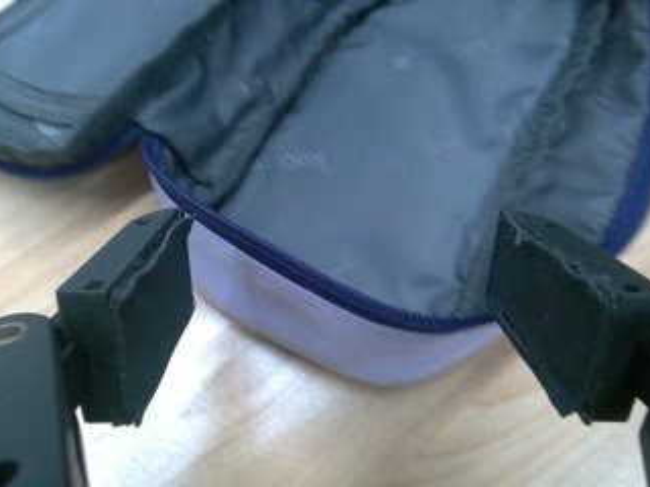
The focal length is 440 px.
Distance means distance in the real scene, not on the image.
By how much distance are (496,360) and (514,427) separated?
0.021 m

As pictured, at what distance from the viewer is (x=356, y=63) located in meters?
0.192

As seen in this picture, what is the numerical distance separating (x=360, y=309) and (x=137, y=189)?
103mm

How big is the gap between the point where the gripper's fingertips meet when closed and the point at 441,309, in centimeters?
3.8

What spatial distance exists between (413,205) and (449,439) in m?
0.077

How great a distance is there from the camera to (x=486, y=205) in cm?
15.0

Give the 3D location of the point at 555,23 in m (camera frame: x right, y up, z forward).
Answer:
(0.097, 0.093, 0.188)

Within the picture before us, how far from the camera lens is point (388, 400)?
138 millimetres

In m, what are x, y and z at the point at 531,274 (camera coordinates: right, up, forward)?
(0.042, -0.006, 0.090)

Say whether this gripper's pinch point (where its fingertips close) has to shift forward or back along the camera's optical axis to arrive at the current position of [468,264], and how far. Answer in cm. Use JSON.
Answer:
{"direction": "forward", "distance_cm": 2.7}

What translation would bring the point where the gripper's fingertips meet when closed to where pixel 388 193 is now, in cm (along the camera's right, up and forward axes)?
(1.7, 2.0, 5.2)

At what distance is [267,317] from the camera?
0.421ft

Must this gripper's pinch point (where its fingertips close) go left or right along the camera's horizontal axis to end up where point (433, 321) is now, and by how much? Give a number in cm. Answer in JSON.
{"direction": "right", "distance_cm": 1.9}

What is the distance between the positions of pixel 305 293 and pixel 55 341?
57mm

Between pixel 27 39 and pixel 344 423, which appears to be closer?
pixel 344 423

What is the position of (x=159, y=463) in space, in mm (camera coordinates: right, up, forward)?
(-48, -64, 126)

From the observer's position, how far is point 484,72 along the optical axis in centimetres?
18.6

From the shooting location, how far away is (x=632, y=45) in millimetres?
170

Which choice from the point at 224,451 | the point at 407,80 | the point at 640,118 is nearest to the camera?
the point at 224,451

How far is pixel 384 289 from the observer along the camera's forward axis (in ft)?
0.463

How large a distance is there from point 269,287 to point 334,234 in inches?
1.78

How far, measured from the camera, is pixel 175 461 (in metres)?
0.126

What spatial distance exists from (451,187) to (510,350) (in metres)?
0.059

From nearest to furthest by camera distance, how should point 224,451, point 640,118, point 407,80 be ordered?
point 224,451, point 640,118, point 407,80

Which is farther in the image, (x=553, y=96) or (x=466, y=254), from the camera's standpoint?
(x=553, y=96)

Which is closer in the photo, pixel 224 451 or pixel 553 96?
pixel 224 451

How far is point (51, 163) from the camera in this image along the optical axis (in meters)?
0.139
